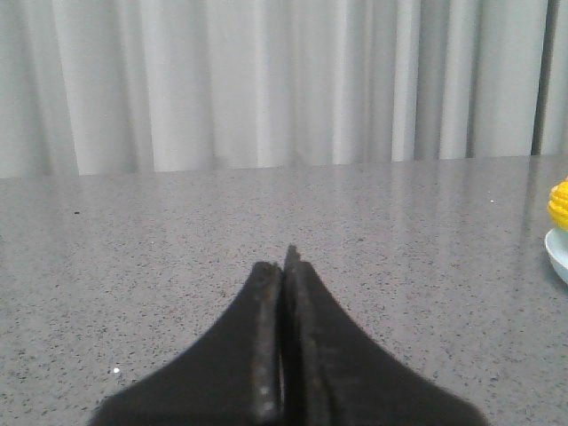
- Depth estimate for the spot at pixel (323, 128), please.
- 76.0 cm or so.
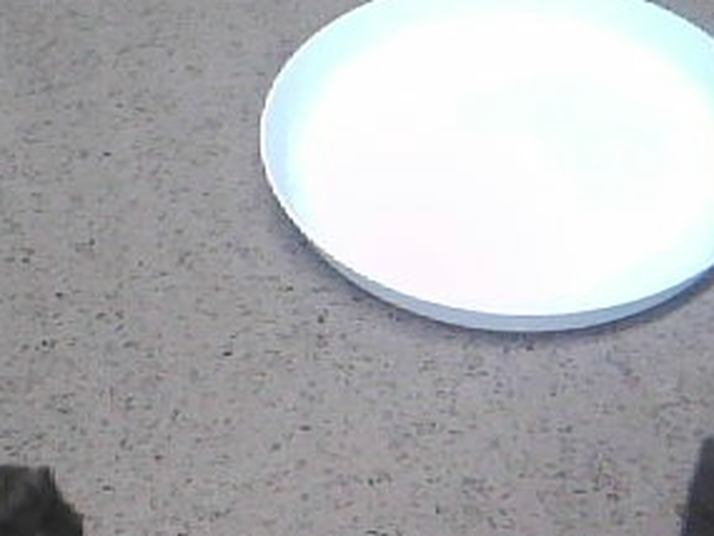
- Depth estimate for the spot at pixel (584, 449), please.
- 36.0 cm or so.
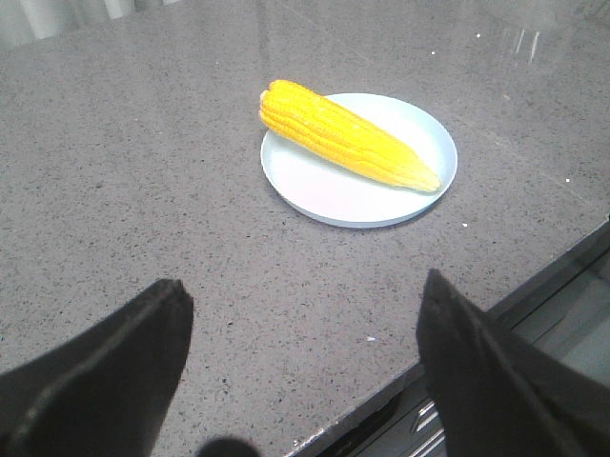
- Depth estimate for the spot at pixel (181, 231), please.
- 40.0 cm or so.
